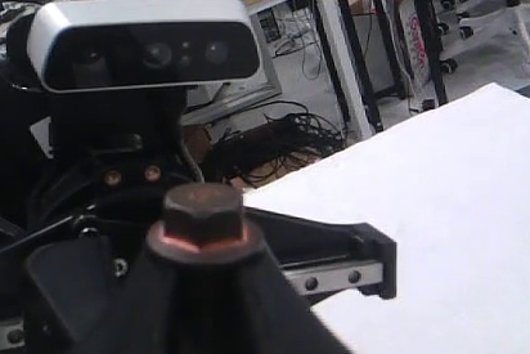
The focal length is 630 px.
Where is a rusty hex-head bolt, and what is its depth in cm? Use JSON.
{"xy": [203, 214], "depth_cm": 10.3}
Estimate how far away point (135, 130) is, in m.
0.215
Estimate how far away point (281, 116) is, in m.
2.715
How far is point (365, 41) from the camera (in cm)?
242.6
